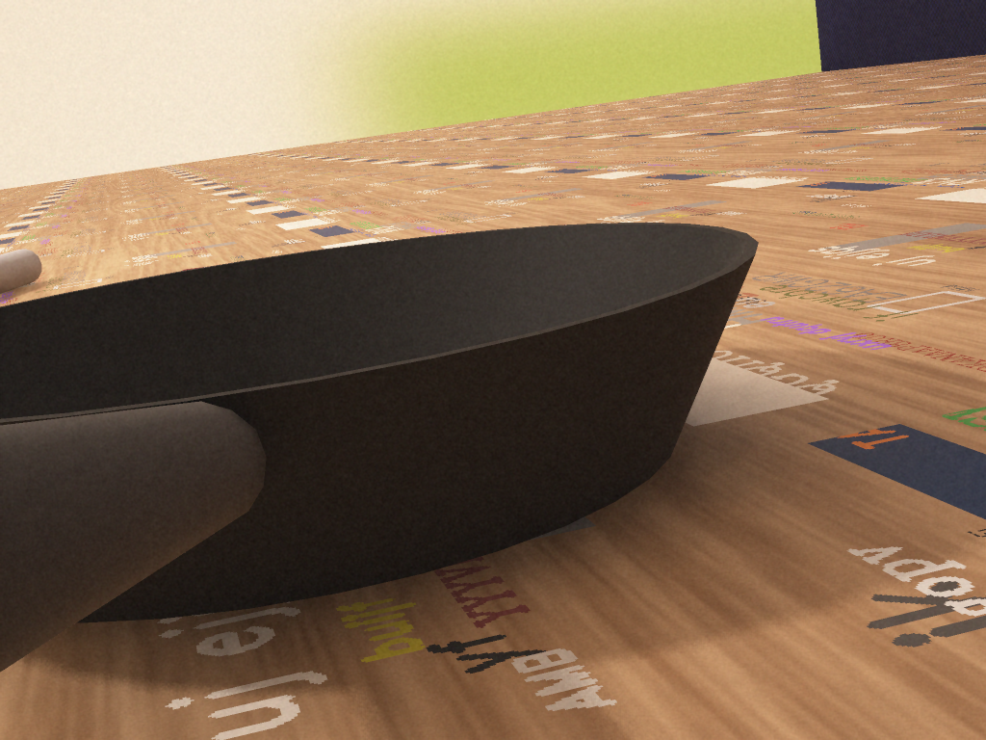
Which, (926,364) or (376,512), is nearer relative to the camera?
(376,512)

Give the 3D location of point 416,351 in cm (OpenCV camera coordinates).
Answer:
(-2.4, -0.6, 44.7)

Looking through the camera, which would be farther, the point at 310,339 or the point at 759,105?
the point at 759,105

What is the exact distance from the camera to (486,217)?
1.04 metres

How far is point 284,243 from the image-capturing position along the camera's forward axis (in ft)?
3.47

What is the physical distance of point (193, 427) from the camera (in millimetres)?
196

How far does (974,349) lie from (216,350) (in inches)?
9.00

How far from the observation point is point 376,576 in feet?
0.88

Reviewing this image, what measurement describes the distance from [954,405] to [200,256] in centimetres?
78.0

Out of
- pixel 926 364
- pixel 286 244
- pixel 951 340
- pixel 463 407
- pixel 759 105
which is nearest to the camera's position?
pixel 463 407

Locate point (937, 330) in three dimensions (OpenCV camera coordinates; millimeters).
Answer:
(134, -12, 427)

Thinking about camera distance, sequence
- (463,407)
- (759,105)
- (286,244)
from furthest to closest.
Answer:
(759,105) → (286,244) → (463,407)

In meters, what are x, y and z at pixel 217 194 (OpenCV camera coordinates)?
(-0.401, -0.255, 2.061)

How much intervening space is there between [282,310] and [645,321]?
0.21 m

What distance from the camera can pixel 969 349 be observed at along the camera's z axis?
39.6 centimetres

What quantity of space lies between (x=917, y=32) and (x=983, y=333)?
4.63 m

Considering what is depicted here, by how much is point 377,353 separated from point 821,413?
0.16m

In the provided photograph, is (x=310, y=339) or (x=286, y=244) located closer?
(x=310, y=339)

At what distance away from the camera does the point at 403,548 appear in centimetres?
26.5

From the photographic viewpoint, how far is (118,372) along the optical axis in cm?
43.5

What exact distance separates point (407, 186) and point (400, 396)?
4.448ft

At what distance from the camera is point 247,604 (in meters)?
0.26

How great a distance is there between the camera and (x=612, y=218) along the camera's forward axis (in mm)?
903
